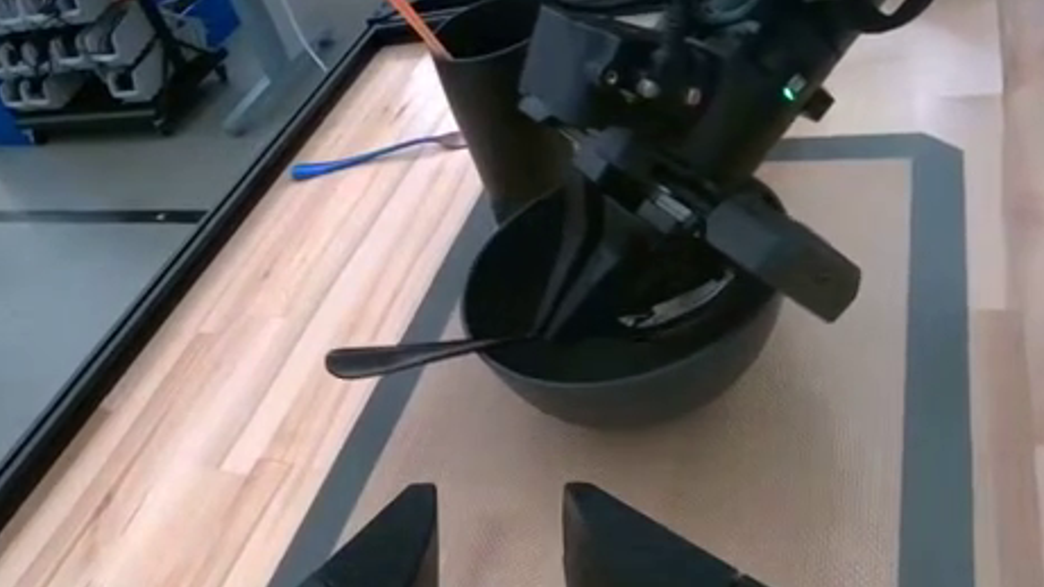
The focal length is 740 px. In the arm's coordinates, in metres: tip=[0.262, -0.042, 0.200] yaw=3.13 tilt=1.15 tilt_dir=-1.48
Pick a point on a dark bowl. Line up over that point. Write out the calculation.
Dark bowl: at (666, 386)
Going straight down, the gripper lands: below the picture
Offset right in the picture: about 0.051 m
Offset up in the picture: about 0.147 m
Picture right, in the arm's axes = (cos(yaw), sin(yaw)) = (cos(3.13), sin(3.13)) = (-1.000, 0.012)
Picture up, in the arm's axes = (-sin(yaw), cos(yaw)) = (-0.012, -1.000)
Move = offset right * picture right + offset up * picture up = 0.051 * (-1.000, 0.012) + 0.147 * (-0.012, -1.000) = (-0.053, -0.146) m
New position = tip + move = (0.262, -0.042) + (-0.053, -0.146) = (0.209, -0.188) m
Length of the move = sqrt((-0.053)^2 + (-0.146)^2) = 0.155 m
Lined up before the move (within 0.02 m)? 0.155 >= 0.02, so no
